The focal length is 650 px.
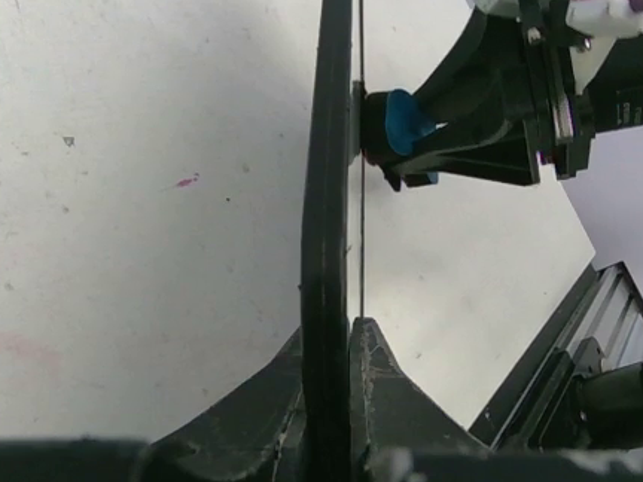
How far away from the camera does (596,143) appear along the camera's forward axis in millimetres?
715

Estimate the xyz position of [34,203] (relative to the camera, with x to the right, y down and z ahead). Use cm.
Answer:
(-10.5, -1.4, 24.4)

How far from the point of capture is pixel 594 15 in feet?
0.59

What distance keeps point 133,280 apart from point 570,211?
0.57 meters

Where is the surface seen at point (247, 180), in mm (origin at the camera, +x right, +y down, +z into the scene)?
(-37, -31, 336)

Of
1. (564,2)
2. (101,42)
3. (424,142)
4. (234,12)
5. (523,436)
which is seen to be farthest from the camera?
(523,436)

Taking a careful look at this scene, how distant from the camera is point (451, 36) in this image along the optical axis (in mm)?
648

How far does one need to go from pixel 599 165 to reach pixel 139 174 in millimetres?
592

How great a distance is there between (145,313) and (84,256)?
32mm

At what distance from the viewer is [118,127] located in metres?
0.29

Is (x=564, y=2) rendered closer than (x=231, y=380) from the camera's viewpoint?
Yes

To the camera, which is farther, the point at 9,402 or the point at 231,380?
the point at 231,380

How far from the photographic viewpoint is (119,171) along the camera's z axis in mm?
278

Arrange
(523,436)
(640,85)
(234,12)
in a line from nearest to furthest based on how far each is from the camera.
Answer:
(640,85) < (234,12) < (523,436)

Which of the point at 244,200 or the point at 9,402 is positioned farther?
the point at 244,200

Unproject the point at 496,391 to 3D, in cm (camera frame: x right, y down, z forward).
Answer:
(12.1, 10.4, 43.3)

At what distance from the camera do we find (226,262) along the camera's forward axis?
30.1 cm

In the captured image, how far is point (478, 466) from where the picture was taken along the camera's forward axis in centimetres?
3.2

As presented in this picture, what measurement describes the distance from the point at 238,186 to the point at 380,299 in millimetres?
108

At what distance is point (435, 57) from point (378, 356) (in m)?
0.52

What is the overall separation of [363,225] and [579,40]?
203 mm

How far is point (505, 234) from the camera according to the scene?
1.799 feet

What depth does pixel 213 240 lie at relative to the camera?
0.990ft
